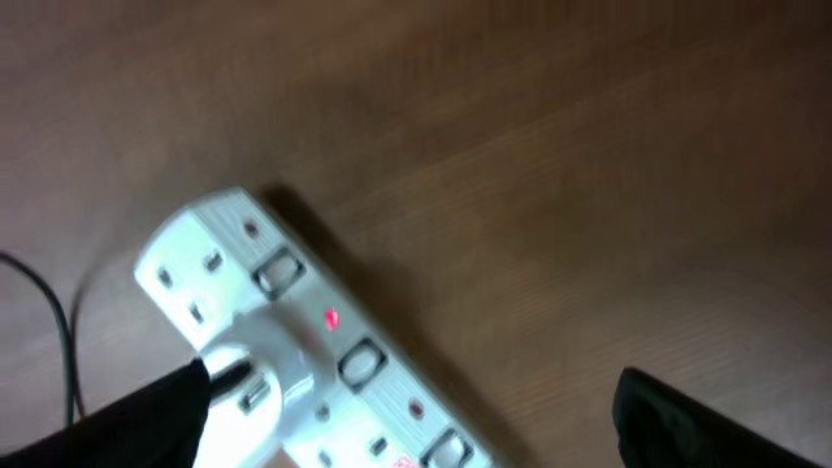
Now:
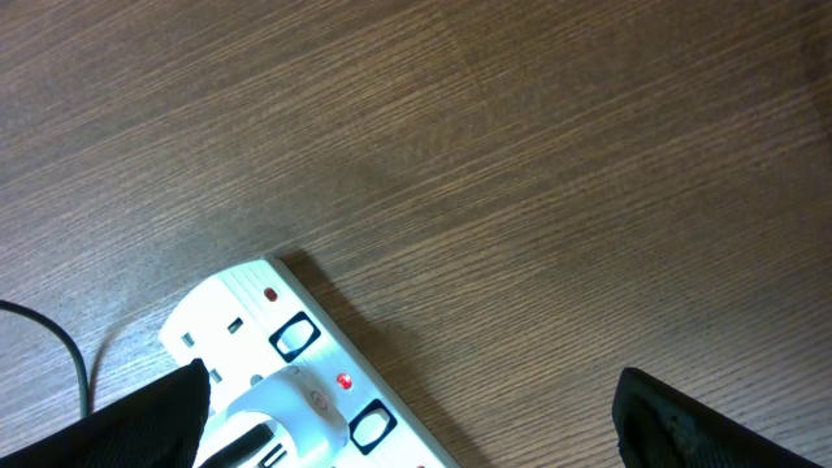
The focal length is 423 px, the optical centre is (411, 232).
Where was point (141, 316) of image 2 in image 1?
[117, 254]
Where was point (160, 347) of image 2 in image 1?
[138, 288]
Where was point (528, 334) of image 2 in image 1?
[526, 270]
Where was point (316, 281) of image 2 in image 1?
[301, 215]
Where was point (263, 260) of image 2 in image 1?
[242, 195]
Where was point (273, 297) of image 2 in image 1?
[254, 233]
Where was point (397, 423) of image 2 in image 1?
[388, 360]
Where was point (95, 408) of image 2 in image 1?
[78, 352]
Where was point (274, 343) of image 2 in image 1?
[257, 281]
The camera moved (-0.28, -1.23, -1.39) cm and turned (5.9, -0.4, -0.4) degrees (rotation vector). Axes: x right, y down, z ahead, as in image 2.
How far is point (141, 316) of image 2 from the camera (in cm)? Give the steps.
In image 1: (117, 254)
Lens distortion: small
With the camera's turn undone = (117, 254) rotated by (-5.9, 0.4, 0.4) degrees = (118, 296)
Shift in x = 118 - 141 = -23 px
Pixels from centre = 118 - 411 = -293 px
Depth = (focal length · move right - pixels from centre · move ahead) / shift = (423 · (-0.28) - (-293) · (-1.39)) / (-23) = (-118.44 - 407.27) / (-23) = -525.71 / (-23) = 22.9 cm
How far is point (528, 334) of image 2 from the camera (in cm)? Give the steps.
In image 1: (526, 270)
Lens distortion: small
With the camera's turn undone = (526, 270) rotated by (-5.9, 0.4, 0.4) degrees = (530, 315)
Shift in y = 315 - 334 = -19 px
Pixels from centre = 315 - 232 = 83 px
Depth = (focal length · move down - pixels from centre · move ahead) / shift = (423 · (-1.23) - 83 · (-1.39)) / (-19) = (-520.29 - (-115.37)) / (-19) = -404.92 / (-19) = 21.3 cm
